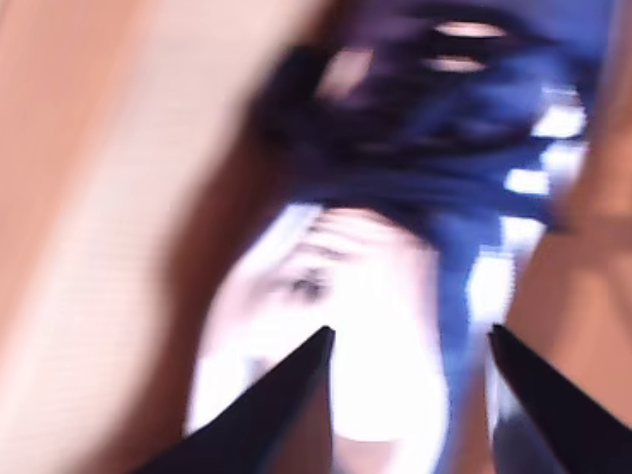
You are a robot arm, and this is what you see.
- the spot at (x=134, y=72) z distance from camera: 8.8 in
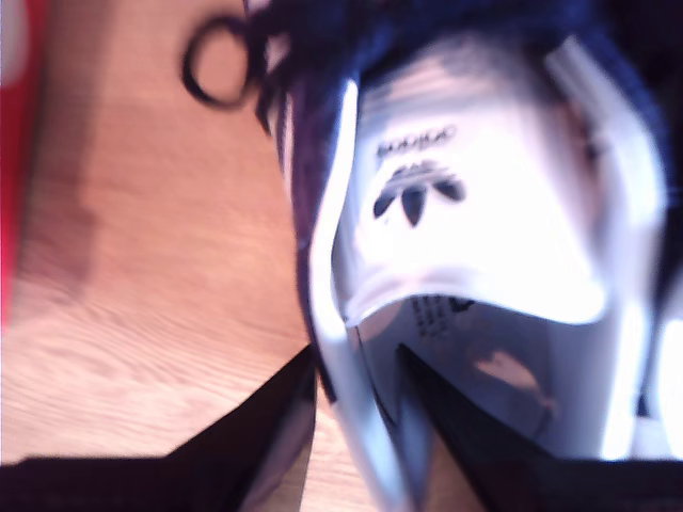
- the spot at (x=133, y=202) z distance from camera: 7.8 in
